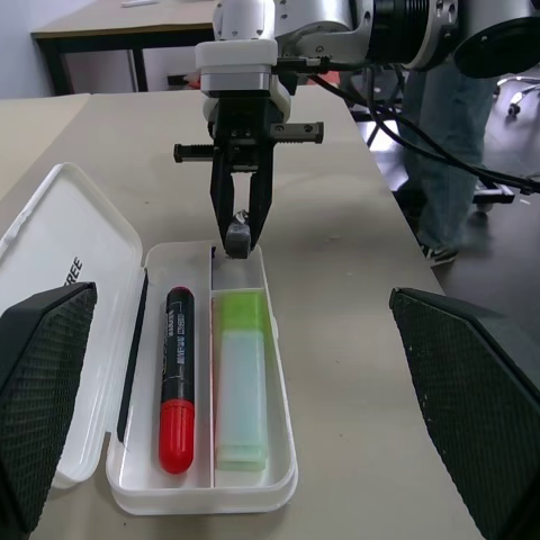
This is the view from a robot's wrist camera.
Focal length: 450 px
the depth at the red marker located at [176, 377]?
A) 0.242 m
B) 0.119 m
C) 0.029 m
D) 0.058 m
A
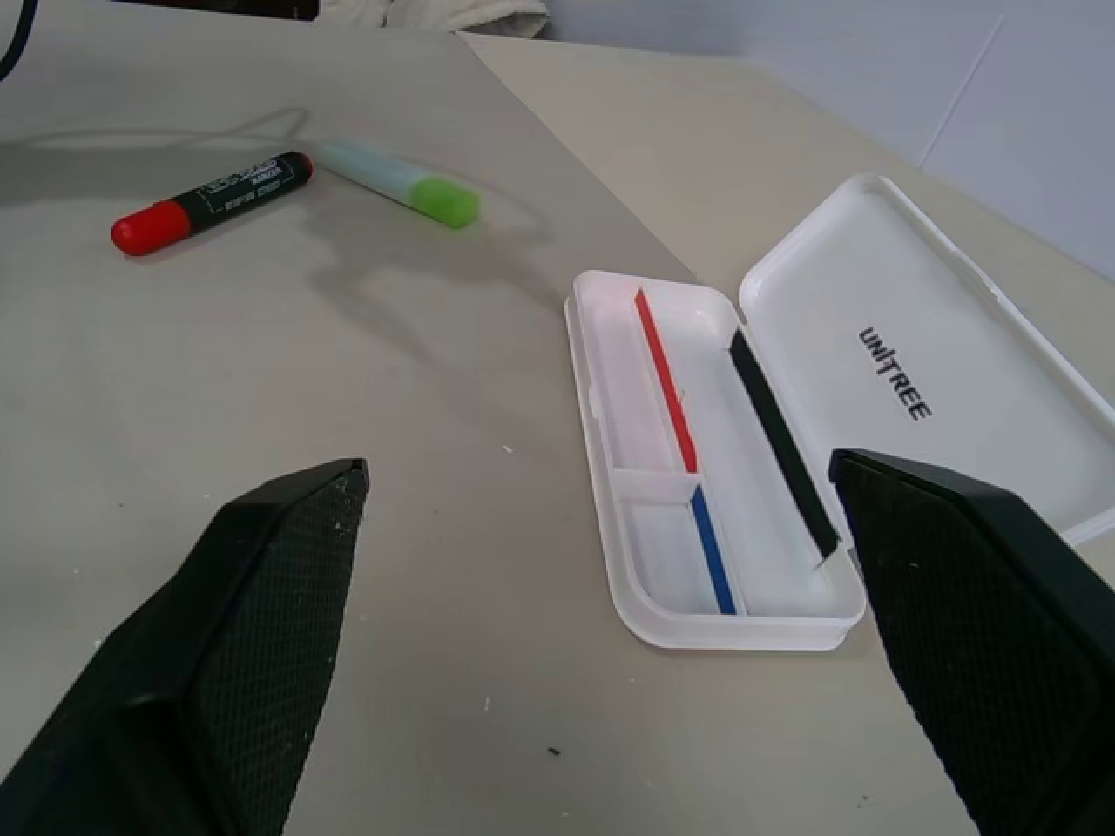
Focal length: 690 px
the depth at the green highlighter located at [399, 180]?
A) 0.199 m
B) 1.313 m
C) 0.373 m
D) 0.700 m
C
